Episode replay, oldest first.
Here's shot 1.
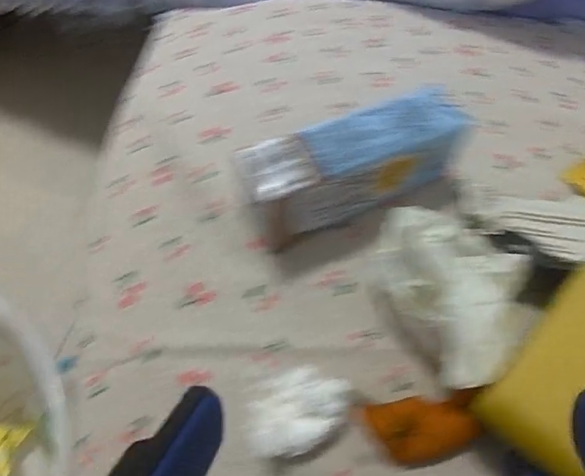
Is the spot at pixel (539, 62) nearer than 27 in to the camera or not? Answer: yes
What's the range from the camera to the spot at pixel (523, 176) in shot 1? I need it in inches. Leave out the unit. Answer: 10.7
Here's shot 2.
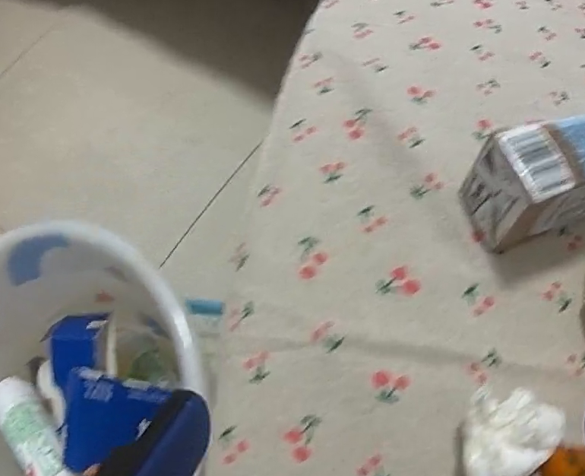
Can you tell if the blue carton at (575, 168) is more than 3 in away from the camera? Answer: yes
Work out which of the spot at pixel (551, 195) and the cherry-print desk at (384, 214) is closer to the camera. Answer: spot at pixel (551, 195)
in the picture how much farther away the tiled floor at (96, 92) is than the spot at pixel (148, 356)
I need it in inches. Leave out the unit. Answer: 13.6
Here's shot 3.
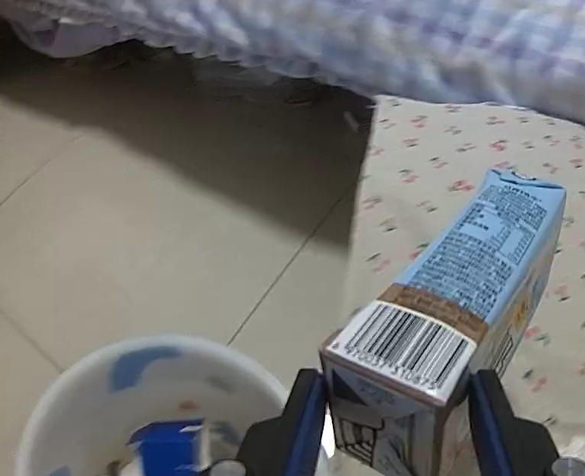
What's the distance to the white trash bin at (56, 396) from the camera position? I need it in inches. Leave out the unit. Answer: 9.6
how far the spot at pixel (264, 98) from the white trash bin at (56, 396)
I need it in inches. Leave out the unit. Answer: 31.5
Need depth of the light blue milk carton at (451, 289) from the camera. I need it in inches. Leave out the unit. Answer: 4.6
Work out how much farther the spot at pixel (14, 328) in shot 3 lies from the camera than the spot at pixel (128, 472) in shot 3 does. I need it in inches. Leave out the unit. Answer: 13.1
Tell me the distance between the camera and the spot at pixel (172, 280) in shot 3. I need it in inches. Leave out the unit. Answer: 26.7
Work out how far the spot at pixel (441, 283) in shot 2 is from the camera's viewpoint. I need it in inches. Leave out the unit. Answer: 7.5
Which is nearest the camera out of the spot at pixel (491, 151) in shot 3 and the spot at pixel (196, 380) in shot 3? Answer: spot at pixel (196, 380) in shot 3
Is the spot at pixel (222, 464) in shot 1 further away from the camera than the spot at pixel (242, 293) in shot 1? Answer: no
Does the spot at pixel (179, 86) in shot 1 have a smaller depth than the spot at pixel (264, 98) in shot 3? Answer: yes
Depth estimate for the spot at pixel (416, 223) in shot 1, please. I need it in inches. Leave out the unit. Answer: 8.1
